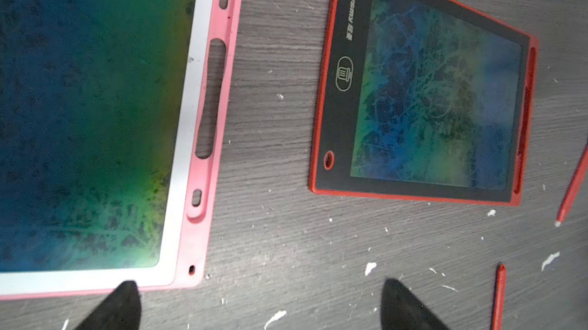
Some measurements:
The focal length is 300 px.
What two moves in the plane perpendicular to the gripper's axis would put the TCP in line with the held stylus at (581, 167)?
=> 33.7 cm to the right, then 8.3 cm down
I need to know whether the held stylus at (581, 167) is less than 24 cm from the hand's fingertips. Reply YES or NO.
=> NO
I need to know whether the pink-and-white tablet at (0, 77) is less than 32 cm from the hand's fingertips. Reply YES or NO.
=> YES
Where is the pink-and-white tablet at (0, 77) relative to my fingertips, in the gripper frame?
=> 10.4 cm to the left, then 5.0 cm up, then 5.9 cm forward
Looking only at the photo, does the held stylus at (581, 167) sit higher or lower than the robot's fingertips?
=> higher
